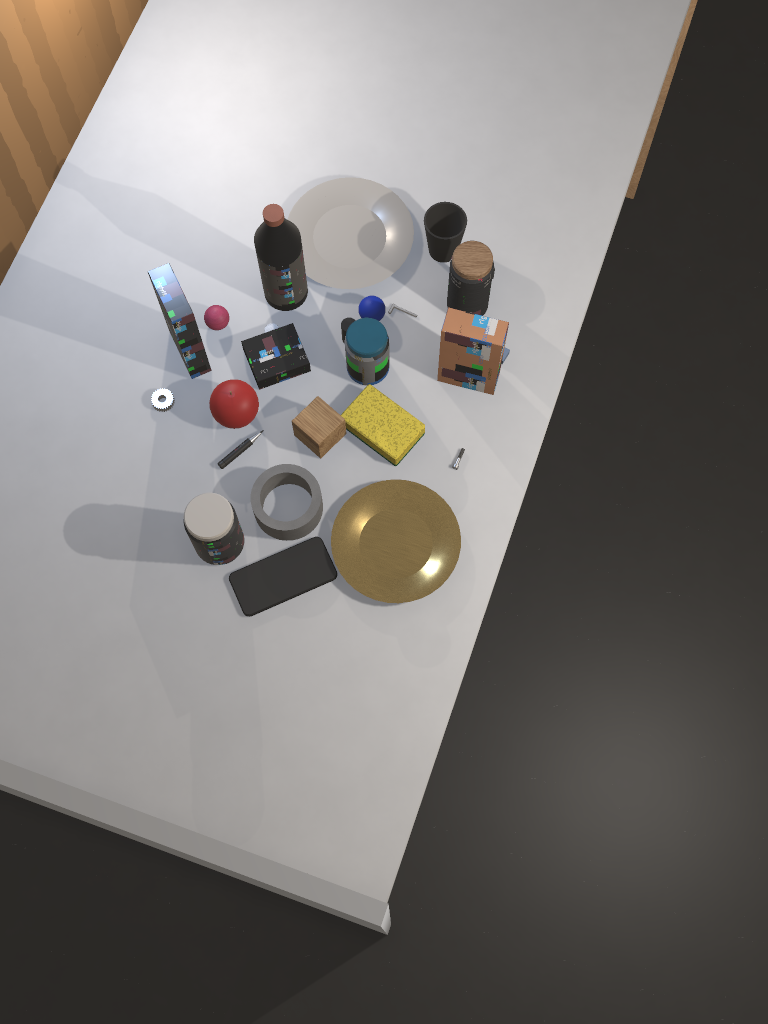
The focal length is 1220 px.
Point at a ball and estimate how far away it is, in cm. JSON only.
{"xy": [216, 317], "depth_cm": 188.8}
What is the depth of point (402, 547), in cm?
179.7
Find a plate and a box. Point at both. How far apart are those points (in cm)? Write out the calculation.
Plate: at (352, 232), depth ≈ 197.6 cm
Box: at (276, 356), depth ≈ 187.4 cm
Difference across the image ≈ 24.2 cm
Depth difference = 197.6 - 187.4 = 10.2 cm
Distance = √(difference across the image² + depth difference²) = √(24.2² + 10.2²) = 26.3 cm
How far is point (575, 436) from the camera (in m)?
2.629
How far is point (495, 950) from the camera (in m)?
2.283
